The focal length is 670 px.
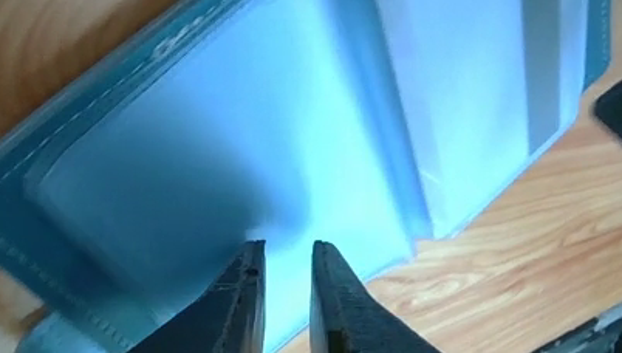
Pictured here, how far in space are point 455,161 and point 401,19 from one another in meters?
0.046

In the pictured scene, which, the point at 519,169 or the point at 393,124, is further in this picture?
the point at 519,169

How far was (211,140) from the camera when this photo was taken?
121 millimetres

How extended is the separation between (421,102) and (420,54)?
0.039ft

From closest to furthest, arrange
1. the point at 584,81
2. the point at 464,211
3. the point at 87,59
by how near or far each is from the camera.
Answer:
1. the point at 87,59
2. the point at 464,211
3. the point at 584,81

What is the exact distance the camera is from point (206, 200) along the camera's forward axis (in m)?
0.127

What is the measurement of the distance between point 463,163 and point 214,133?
2.63 inches

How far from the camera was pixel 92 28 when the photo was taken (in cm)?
10.4

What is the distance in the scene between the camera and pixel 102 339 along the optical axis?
0.130m

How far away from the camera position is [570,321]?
0.342m

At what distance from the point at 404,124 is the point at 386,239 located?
0.124 ft

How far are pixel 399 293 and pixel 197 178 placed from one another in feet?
0.357

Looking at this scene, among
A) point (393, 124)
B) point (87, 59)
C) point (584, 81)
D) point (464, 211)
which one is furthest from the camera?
point (584, 81)

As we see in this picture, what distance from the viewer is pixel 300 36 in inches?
4.78

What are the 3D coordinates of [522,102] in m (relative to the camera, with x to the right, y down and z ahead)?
(0.051, -0.018, 0.165)

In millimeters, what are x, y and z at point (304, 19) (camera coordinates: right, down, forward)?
(-1, -28, 120)

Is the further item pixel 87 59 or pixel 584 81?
pixel 584 81

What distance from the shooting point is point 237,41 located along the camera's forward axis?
11.4 centimetres

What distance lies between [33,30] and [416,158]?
0.085m

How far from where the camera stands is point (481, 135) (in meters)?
0.160

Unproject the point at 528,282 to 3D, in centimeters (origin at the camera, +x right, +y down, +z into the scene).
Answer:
(8.9, 4.3, 27.7)

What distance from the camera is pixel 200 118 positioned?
117mm
